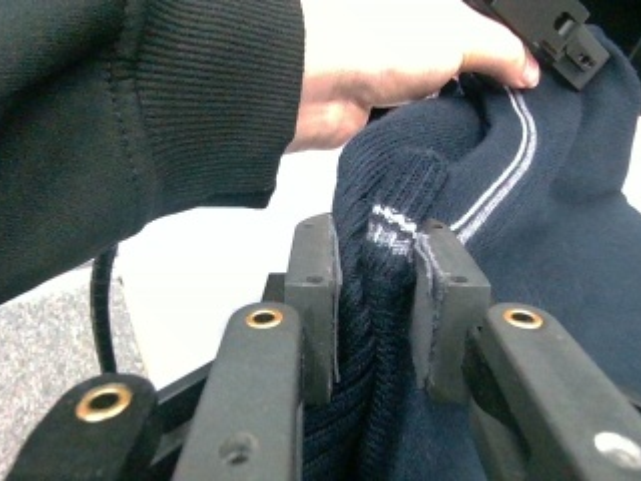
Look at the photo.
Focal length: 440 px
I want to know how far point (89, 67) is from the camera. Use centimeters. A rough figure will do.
The camera is 10 centimeters from point (89, 67).
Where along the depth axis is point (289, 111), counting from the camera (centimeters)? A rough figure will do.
About 14 centimeters from the camera.
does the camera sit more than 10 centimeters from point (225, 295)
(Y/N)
Y.
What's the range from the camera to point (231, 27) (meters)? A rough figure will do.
I'd say 0.12 meters.
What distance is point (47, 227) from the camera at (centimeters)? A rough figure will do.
Somewhere near 11 centimeters.
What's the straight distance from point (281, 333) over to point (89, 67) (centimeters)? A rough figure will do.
Just about 8 centimeters.
